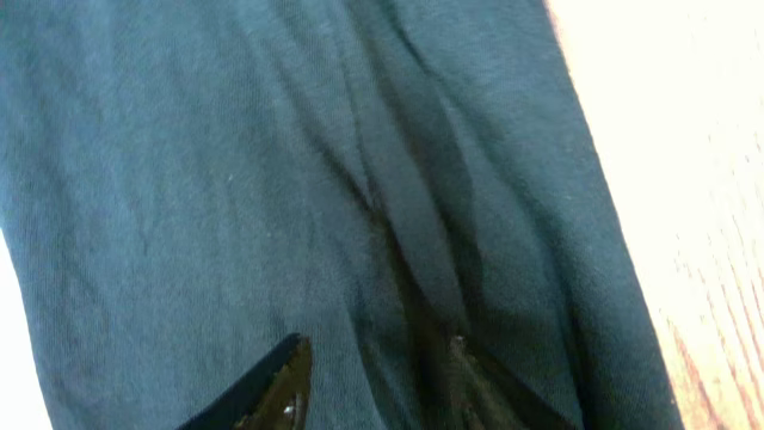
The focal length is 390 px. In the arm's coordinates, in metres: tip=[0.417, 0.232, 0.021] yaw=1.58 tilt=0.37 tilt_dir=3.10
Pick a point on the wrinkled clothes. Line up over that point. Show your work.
Wrinkled clothes: pixel (215, 179)
Where the gripper would land: (376, 319)
Offset right in the image ≈ -0.052 m
Offset up in the image ≈ 0.043 m
Image right, in the arm's axes = (cos(yaw), sin(yaw)) = (cos(1.58), sin(1.58)) = (-0.009, 1.000)
Image up, in the arm's axes = (-sin(yaw), cos(yaw)) = (-1.000, -0.009)
Move = offset right · image right + offset up · image up = -0.052 · (-0.009, 1.000) + 0.043 · (-1.000, -0.009) = (-0.043, -0.052) m
Target = tip + move = (0.417, 0.232) + (-0.043, -0.052) = (0.374, 0.180) m
Distance to move = √((-0.043)² + (-0.052)²) = 0.067 m
Lined up before the move (within 0.02 m)? 0.067 ≥ 0.02, so no
